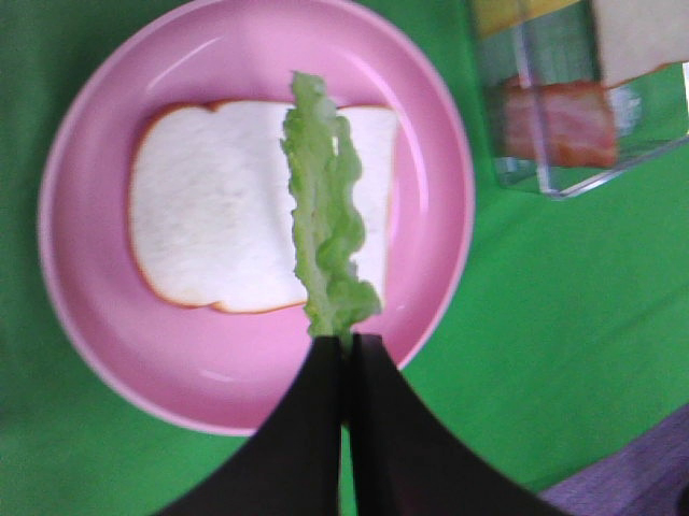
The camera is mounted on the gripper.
- For this image, determine the depth of pixel (343, 333).
- I'd say 11.7 cm.
- Kindly provide the distance between pixel (520, 69) and pixel (277, 88).
- roughly 13.4 cm
- Estimate how far from the lens pixel (503, 491) is.
- 6.3 cm.
- For this image, determine the depth of pixel (669, 406).
- Maybe 43.5 cm.
- Does pixel (343, 356) appear closer to the camera than pixel (277, 88) in this picture?
- yes
- How much farther away does pixel (520, 69) sit than pixel (333, 415)?
- Pixel (520, 69) is 20.5 cm farther back.
